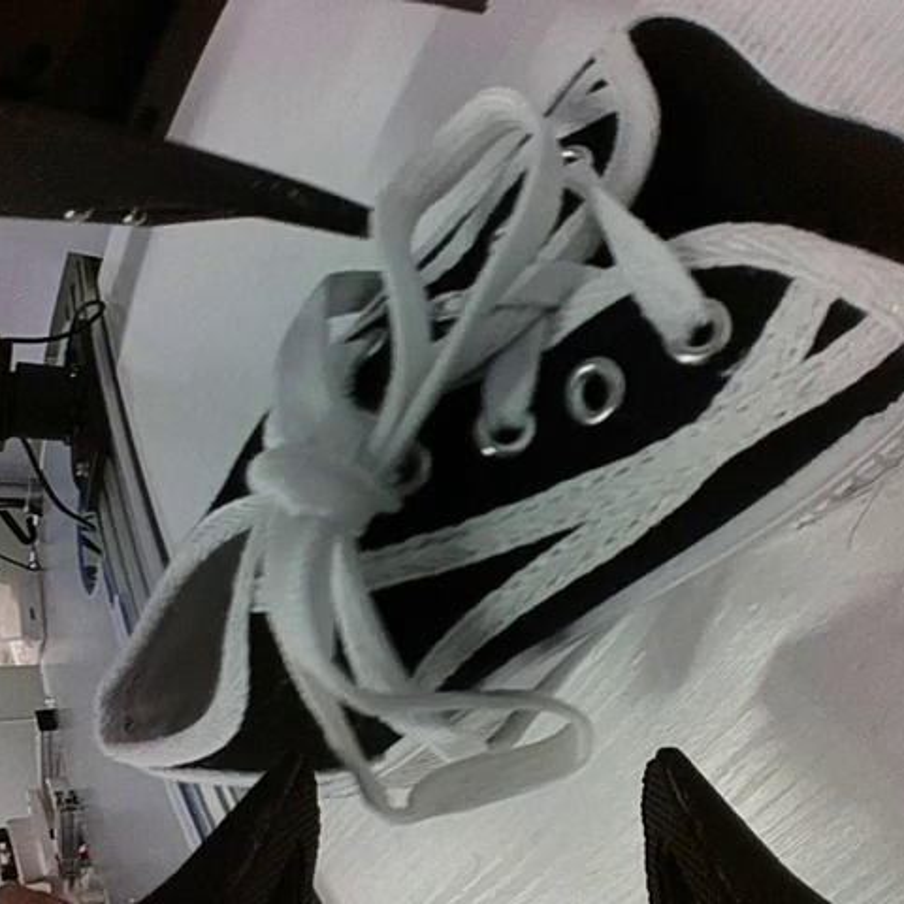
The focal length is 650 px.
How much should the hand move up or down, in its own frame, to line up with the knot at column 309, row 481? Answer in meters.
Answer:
Up: 0.050 meters.
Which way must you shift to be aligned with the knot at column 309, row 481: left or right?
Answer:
Left.
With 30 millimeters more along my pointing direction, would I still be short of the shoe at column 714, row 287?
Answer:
No.
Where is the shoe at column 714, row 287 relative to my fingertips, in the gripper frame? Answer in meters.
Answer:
Right: 0.026 meters, up: 0.073 meters, forward: 0.014 meters.
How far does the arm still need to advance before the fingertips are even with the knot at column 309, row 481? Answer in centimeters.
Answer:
0.7 centimeters.
